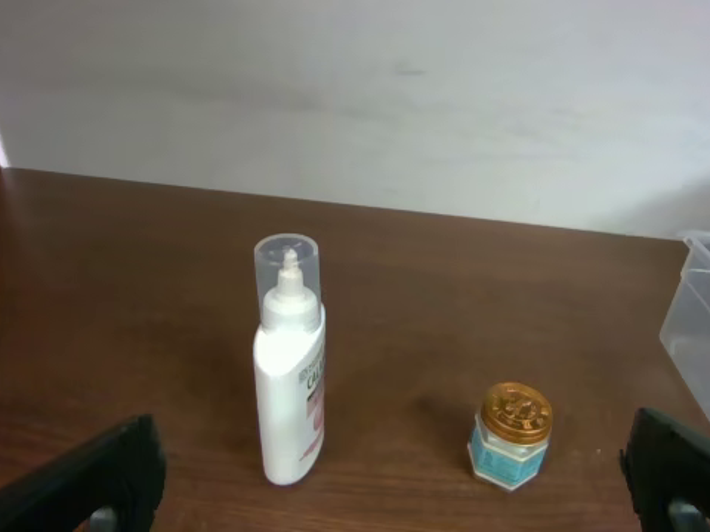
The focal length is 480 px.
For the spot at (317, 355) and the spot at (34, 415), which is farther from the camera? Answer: spot at (34, 415)
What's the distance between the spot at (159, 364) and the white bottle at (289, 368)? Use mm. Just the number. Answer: 174
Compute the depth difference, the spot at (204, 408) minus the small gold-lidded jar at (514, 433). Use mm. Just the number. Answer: 72
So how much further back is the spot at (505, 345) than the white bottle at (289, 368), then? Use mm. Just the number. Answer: 164
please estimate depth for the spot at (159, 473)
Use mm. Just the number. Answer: 98
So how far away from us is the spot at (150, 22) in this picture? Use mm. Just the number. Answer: 577
